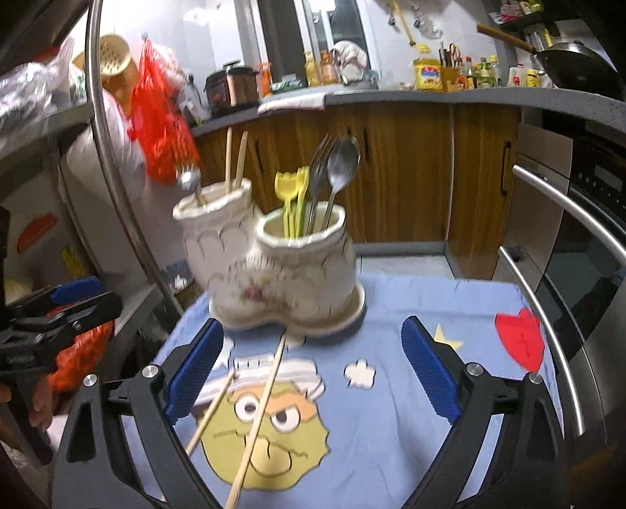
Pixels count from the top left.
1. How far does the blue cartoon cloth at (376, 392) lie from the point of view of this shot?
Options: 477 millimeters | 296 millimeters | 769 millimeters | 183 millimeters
183 millimeters
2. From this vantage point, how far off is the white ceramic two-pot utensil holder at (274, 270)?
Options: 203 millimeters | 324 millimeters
203 millimeters
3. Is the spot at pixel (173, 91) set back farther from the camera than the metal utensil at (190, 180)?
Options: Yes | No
Yes
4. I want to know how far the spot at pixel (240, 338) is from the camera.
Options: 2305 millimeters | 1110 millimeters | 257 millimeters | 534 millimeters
257 millimeters
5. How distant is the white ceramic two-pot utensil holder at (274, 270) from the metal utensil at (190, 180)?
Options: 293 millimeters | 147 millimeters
147 millimeters
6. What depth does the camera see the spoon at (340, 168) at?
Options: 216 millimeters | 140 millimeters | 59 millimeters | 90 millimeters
216 millimeters
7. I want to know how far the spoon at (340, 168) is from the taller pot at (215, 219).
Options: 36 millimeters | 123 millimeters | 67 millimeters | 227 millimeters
123 millimeters
